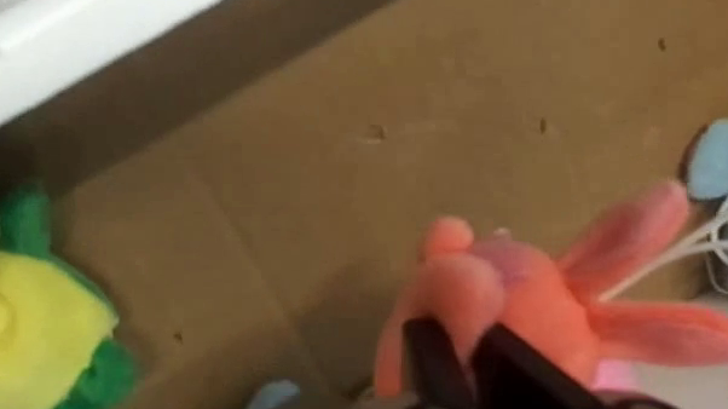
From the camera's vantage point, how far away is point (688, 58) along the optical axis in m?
0.231

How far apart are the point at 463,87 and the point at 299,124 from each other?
41mm

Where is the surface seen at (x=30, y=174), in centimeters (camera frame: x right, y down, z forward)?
(-7.1, -0.6, 18.8)

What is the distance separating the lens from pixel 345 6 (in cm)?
19.9

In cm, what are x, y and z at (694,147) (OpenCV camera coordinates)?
(8.7, -1.5, 23.9)

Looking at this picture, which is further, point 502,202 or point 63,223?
point 502,202

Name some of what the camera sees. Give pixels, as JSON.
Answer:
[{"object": "pink doll", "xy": [526, 291]}]

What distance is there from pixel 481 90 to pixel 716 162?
0.070 metres

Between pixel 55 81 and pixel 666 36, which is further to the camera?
pixel 666 36

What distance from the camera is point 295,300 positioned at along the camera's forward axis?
0.218 m

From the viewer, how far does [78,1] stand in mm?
120

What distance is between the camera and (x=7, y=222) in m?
0.178

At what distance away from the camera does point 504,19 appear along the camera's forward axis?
213 mm

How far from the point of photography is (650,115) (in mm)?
233

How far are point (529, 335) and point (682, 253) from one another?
92 mm

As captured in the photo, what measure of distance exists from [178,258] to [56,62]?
0.297ft

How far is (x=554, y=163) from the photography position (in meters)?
0.229

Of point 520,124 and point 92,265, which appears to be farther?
point 520,124
